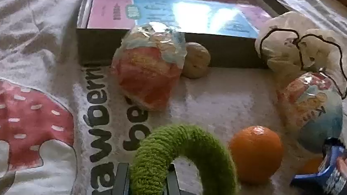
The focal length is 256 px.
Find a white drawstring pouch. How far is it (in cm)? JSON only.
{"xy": [297, 47], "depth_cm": 22.2}
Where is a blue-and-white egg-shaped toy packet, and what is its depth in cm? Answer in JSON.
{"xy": [312, 109], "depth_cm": 16.2}
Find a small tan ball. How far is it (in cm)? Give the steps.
Location: (196, 66)
Edges: (194, 79), (198, 44)
Apparent size = √((198 - 194)² + (79 - 44)²) = 35 px
True size ≈ 3.2 cm
Distance = focal length × true size / apparent size = 256 × 3.2 / 35 = 23.4 cm
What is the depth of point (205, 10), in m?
0.351
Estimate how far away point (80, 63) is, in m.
0.235
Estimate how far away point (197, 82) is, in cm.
22.5
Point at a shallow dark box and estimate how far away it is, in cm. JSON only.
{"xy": [232, 51], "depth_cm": 24.1}
